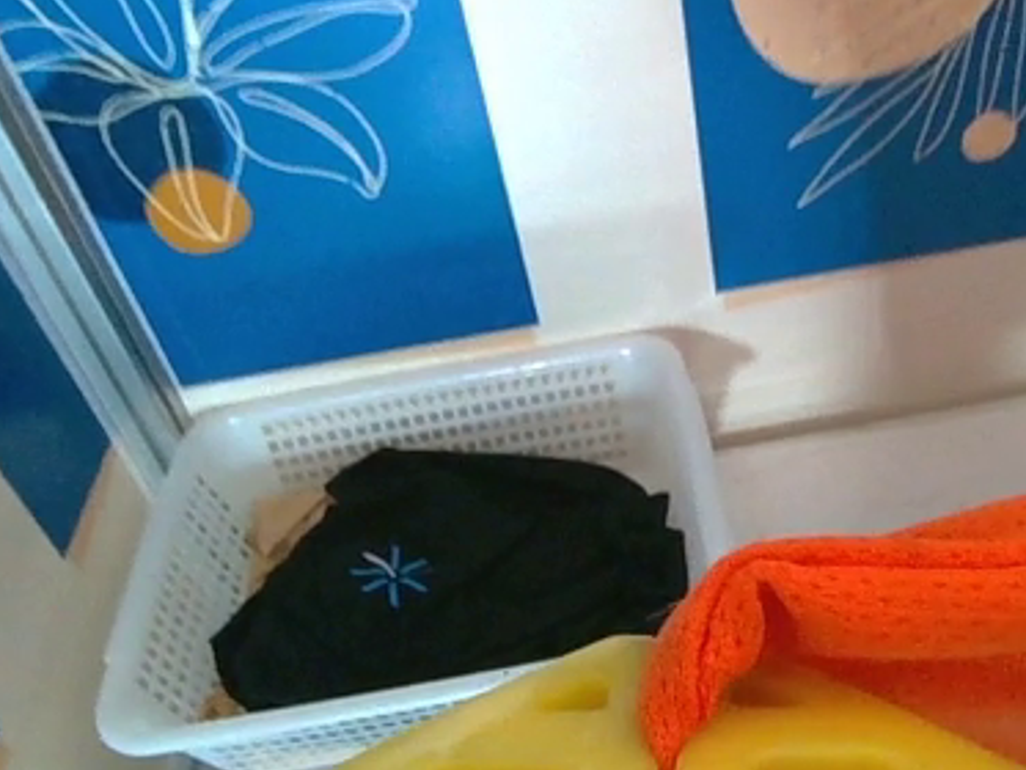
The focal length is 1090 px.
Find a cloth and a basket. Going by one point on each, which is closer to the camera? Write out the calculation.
Cloth: pixel (446, 565), depth: about 67.6 cm
Basket: pixel (612, 405), depth: about 75.8 cm
Comparison: 67.6 < 75.8
Answer: cloth
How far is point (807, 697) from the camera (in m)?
0.079
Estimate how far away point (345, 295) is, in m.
0.710
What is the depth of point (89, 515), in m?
0.661
